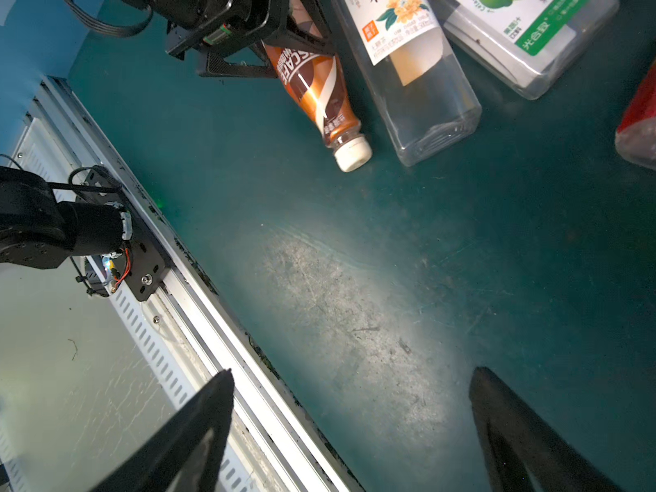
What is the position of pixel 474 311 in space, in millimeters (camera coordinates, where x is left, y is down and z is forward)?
(-128, 53, 235)

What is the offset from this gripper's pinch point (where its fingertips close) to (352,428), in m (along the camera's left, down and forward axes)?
(-0.020, 0.123, 0.185)

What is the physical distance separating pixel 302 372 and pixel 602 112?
344 millimetres

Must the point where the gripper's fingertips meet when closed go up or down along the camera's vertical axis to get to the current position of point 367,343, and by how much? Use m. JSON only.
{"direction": "down", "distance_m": 0.043}

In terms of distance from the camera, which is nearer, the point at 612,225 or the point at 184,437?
the point at 184,437

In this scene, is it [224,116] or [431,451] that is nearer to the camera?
[431,451]

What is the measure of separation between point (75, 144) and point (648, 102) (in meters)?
0.662

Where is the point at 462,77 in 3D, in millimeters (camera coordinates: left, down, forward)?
(-100, -117, 192)

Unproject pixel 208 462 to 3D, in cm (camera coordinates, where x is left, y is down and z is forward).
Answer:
(3.5, 5.9, 8.8)

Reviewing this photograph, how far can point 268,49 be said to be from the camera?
0.790 ft

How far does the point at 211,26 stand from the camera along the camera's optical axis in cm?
18.4

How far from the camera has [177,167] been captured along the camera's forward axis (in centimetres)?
37.0

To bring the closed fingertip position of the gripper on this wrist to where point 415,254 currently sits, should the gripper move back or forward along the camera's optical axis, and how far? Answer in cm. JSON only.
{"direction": "forward", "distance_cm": 15.6}

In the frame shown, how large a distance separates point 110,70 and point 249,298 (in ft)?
1.288

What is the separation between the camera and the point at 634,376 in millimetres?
193

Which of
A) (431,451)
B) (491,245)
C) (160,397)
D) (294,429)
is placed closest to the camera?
(491,245)

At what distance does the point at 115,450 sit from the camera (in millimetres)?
412

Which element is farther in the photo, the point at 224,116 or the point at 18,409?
the point at 18,409

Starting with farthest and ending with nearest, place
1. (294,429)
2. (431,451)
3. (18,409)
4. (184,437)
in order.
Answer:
(18,409) > (294,429) > (431,451) > (184,437)

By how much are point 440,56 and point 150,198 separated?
0.385 meters

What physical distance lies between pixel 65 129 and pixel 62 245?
0.264m

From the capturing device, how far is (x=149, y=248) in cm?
37.2

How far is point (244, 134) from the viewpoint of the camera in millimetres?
326

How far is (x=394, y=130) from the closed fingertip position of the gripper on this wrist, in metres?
0.181

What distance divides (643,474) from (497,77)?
30.5cm

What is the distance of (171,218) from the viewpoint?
0.374 m

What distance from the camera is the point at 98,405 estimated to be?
427 mm
